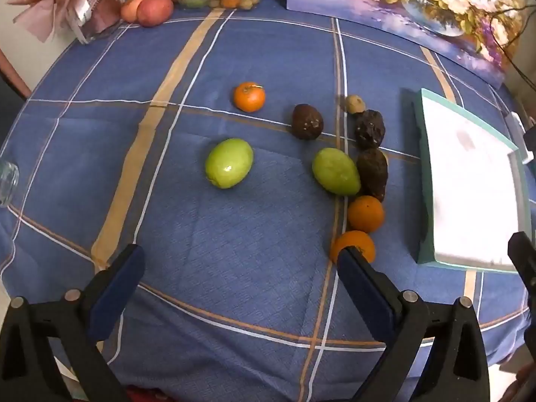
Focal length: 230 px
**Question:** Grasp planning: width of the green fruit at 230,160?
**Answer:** Approx. 1.9 inches

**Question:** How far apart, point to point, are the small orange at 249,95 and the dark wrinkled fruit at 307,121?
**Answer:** Approx. 2.7 inches

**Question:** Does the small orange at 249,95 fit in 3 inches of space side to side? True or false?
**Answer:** True

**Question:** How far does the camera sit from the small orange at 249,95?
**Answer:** Approx. 9.4 inches

